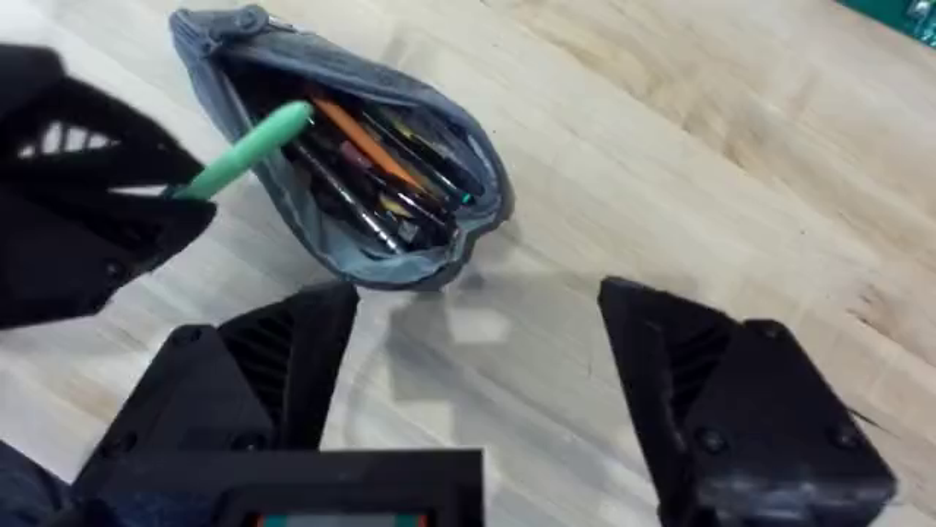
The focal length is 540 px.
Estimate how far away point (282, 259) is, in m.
0.382
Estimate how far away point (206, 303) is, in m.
0.382
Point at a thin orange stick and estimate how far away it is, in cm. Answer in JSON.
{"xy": [366, 147], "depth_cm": 34.3}
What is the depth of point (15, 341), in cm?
38.0
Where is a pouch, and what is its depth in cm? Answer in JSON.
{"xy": [424, 256], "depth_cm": 33.9}
